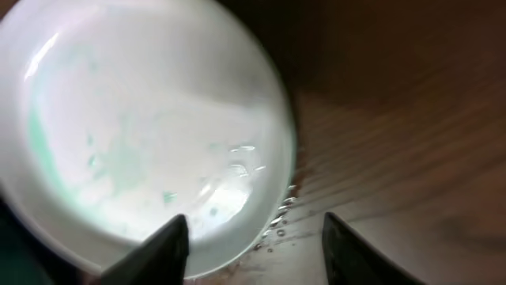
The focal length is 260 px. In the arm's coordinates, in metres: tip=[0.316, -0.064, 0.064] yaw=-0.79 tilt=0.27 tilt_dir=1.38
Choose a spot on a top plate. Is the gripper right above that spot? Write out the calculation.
Top plate: pixel (142, 127)
Where the gripper would land: (268, 175)
Gap right in the picture ≈ -0.083 m
Gap up in the picture ≈ 0.029 m
Picture right, in the arm's axes = (cos(yaw), sin(yaw)) = (cos(-0.79), sin(-0.79)) = (0.704, -0.710)
Picture up, in the arm's axes = (-sin(yaw), cos(yaw)) = (0.710, 0.704)
Move = gap right × picture right + gap up × picture up = -0.083 × (0.704, -0.710) + 0.029 × (0.710, 0.704) = (-0.038, 0.079) m
Target = tip + move = (0.316, -0.064) + (-0.038, 0.079) = (0.278, 0.015) m
Length of the move = √((-0.038)² + 0.079²) = 0.088 m
Lined up (within 0.02 m)? 0.088 ≥ 0.02, so no
